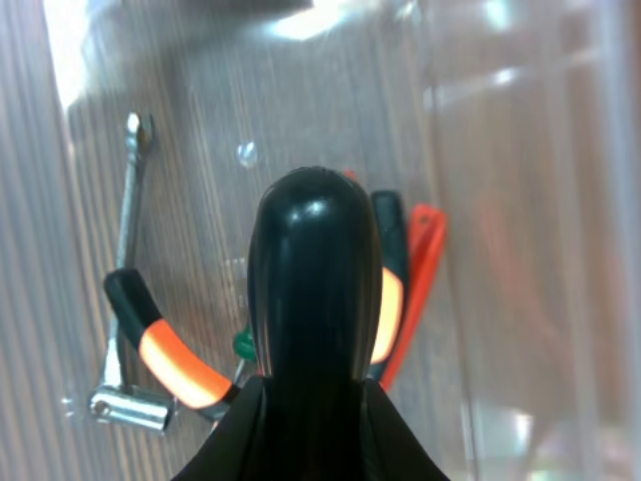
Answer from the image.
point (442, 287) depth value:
19.1 centimeters
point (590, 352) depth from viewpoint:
19.3 centimeters
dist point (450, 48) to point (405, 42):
2.0 centimeters
